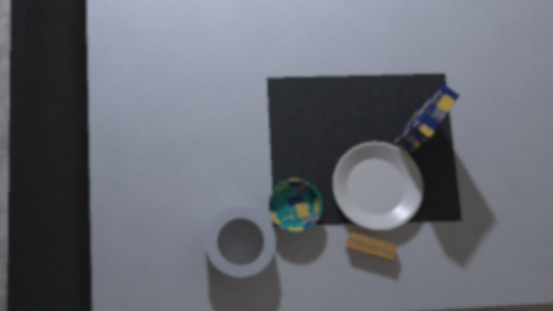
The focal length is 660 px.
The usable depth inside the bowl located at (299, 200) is 2 cm.
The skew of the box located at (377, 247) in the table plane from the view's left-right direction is 15 degrees.
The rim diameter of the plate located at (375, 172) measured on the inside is 14 cm.
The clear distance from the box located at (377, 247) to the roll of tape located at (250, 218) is 12 cm.
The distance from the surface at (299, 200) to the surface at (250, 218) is 10 cm.
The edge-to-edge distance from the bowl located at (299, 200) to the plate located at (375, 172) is 3 cm.
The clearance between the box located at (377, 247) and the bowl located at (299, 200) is 6 cm.
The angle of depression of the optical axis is 76 degrees.
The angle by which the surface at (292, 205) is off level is 0 degrees.
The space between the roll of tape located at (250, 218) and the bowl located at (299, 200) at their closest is 1 cm.
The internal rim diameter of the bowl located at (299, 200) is 8 cm.
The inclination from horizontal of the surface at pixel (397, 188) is 2 degrees.
